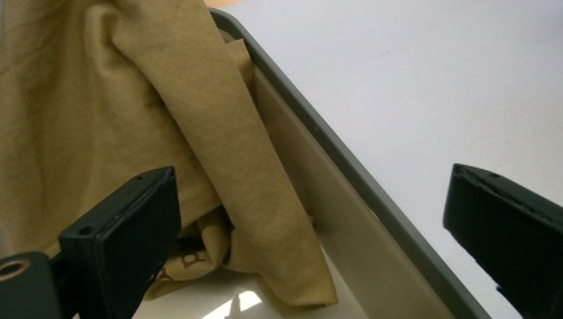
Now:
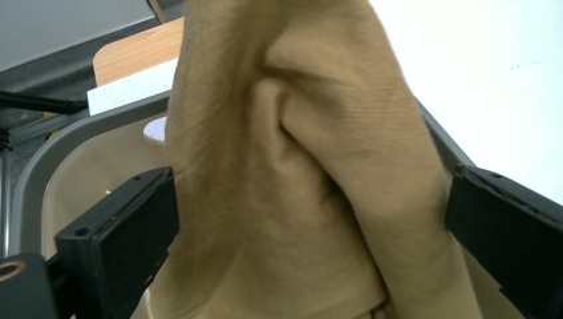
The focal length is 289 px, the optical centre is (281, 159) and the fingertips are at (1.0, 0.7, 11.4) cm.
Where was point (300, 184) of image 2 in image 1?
[124, 87]
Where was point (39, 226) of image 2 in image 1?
out of view
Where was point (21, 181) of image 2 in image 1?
out of view
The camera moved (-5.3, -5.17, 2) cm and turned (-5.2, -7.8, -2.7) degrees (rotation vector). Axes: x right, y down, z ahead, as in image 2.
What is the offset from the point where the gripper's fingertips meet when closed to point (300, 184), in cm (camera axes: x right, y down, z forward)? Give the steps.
Match in image 1: (124, 87)
Lens distortion: small
Without the rotation = (124, 87) rotated by (5.2, 7.8, 2.7) degrees = (172, 58)
Shift in x = 172 − 300 = -128 px
Pixels from centre = 172 − 281 = -109 px
Depth = (focal length × move right − pixels from centre × move ahead) / shift = (289 × (-5.3) − (-109) × 2) / (-128) = (-1531.7 − (-218)) / (-128) = -1313.7 / (-128) = 10.3 cm
Right of the camera = (x − centre x) × depth / focal length = (300 − 281) × 10.3 / 289 = 0.7 cm
Down from the camera = (y − centre y) × depth / focal length = (184 − 159) × 10.3 / 289 = 0.9 cm
From the fingertips = (right, down, depth) − fingertips = (0.7, 0.9, 10.3) − (1.0, 0.7, 11.4) = (-0.3, 0.2, -1.1) cm
Between the fingers? yes
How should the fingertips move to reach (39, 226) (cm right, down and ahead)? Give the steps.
Match in image 1: out of view, so can't triangulate
Depth by eye ≈ 13.4 cm
Right of the camera ≈ -11.4 cm
Down from the camera ≈ 3.1 cm
From the fingertips = (right, down, depth) − fingertips = (-11.4, 3.1, 13.4) − (1.0, 0.7, 11.4) = (-12.4, 2.4, 2.0) cm
Between the fingers? no
